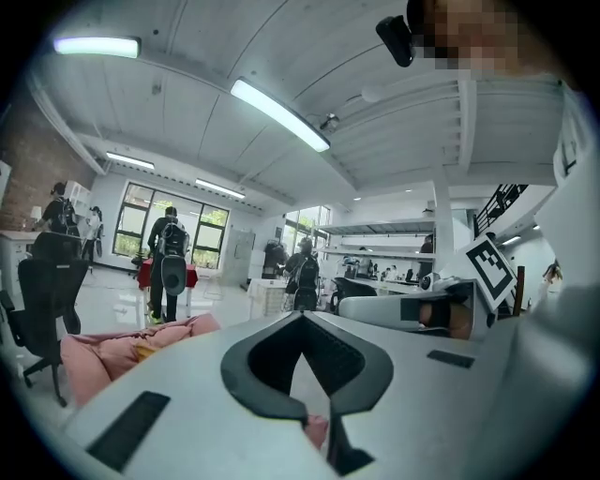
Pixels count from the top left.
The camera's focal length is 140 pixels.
Query: Estimate the true distance between the point at (387, 286) and the point at (272, 267). I need it in meters. Number only.
Result: 4.24
Query: I want to know how far the point at (272, 267) is from the camera. I need it in meters. Number only.
Result: 5.22
Query: Which is nearest the camera out of the point at (204, 127) and the point at (274, 266)?
Result: point at (204, 127)
Query: How far does the point at (206, 211) lie from the point of view of this shot in meters? Number only.
Result: 4.29
Query: Give me the depth of the point at (387, 286). I need it in meters. Number only.
Result: 1.59
Query: What's the straight distance from the point at (274, 266) over to the point at (204, 127) in meters? Number only.
Result: 4.60
